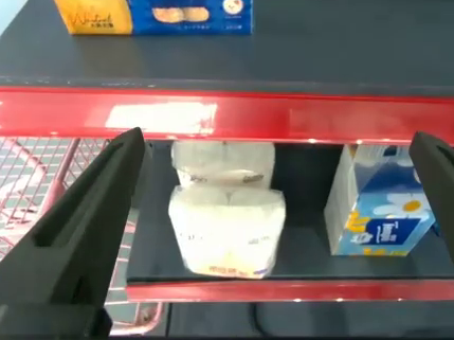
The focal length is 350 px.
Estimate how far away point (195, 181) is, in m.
0.522
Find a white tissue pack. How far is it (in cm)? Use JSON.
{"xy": [227, 218], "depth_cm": 51.8}
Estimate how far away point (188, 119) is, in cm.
26.8
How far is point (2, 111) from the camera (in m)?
0.262
